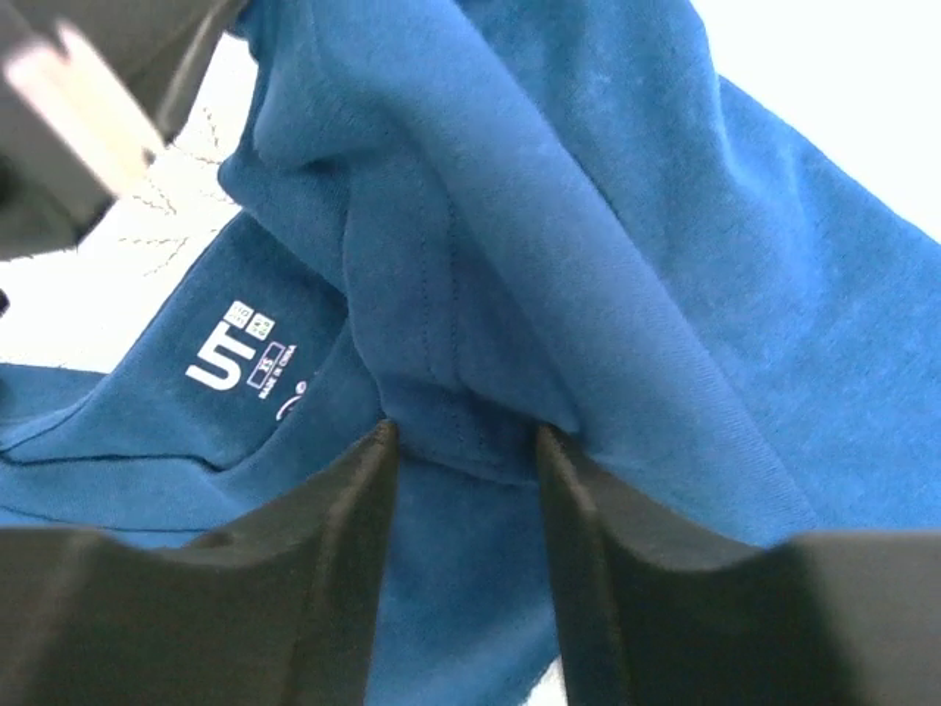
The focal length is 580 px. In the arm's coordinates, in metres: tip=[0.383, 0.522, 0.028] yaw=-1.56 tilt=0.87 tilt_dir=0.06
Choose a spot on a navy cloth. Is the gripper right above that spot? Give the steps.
Navy cloth: at (537, 219)
Spot straight below the gripper: (465, 433)
Offset right in the picture ≈ 0.018 m
Offset up in the picture ≈ 0.048 m
Picture right, in the arm's axes = (cos(yaw), sin(yaw)) = (cos(-1.56), sin(-1.56)) = (0.011, -1.000)
Picture up, in the arm's axes = (-sin(yaw), cos(yaw)) = (1.000, 0.011)
Move = offset right · picture right + offset up · picture up = 0.018 · (0.011, -1.000) + 0.048 · (1.000, 0.011) = (0.048, -0.017) m
Target = tip + move = (0.383, 0.522) + (0.048, -0.017) = (0.431, 0.505) m
Distance to move = √(0.048² + (-0.017)²) = 0.051 m
Lined up (within 0.02 m)? 0.051 ≥ 0.02, so no
